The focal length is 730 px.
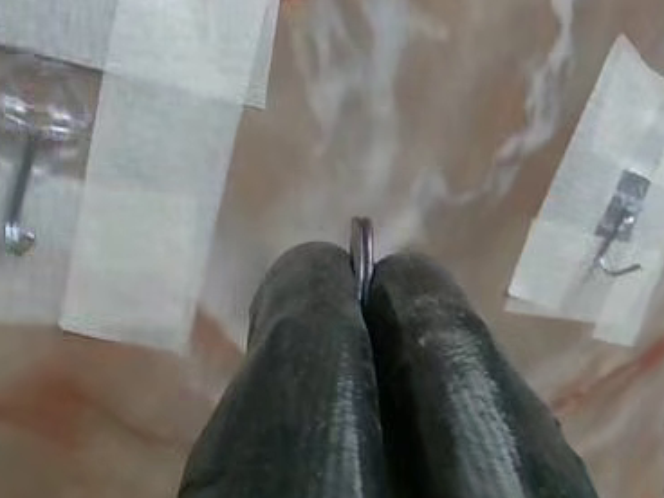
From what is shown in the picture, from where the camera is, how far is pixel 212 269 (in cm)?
17.6

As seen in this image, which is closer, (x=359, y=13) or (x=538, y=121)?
(x=359, y=13)

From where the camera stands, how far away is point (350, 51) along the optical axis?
0.18 metres

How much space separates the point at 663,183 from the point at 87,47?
0.777 ft

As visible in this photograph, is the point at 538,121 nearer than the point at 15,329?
No

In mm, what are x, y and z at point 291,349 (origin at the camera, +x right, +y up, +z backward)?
(-4, -9, -67)

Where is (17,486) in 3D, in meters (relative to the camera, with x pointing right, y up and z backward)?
(-0.075, -0.056, -0.169)

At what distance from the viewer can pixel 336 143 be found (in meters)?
0.18

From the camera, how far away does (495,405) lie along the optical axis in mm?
64

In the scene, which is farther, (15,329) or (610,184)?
(610,184)

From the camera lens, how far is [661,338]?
35.3 cm

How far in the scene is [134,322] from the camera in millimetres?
170

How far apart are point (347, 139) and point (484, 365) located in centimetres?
12.5

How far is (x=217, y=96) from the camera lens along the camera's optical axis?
0.521 ft

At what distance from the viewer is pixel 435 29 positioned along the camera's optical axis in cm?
19.1

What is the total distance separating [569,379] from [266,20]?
0.705ft

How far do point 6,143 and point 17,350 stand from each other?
0.05 metres
